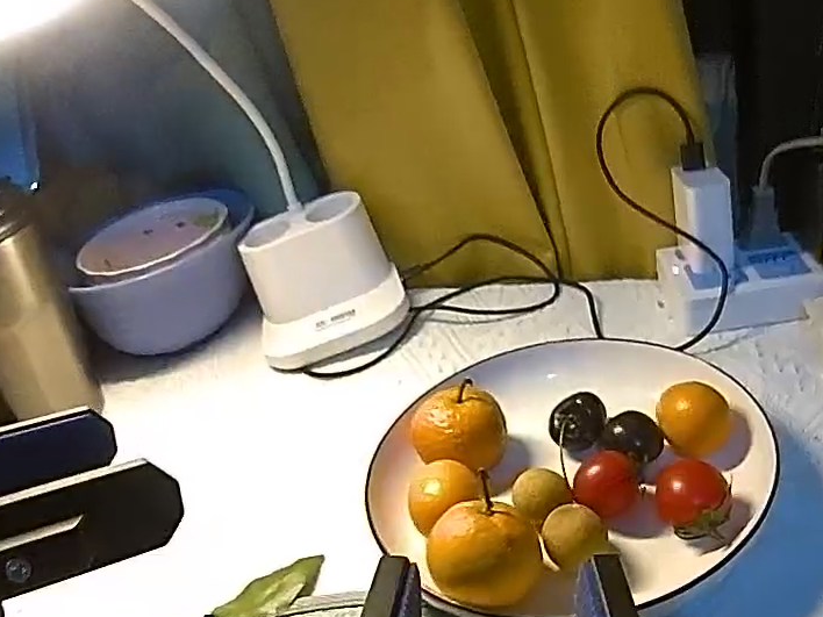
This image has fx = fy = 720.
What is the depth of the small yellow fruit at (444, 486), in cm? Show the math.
Physical size ≈ 3.2 cm
Opposite edges: (409, 511), (471, 468)
Apparent size = √((471 - 409)² + (511 - 468)²) = 75 px
Distance = focal length × physical size / apparent size = 720 × 3.2 / 75 = 30.7 cm
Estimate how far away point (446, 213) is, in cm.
48.6
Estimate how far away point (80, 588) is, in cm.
31.0
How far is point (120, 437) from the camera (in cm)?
41.8
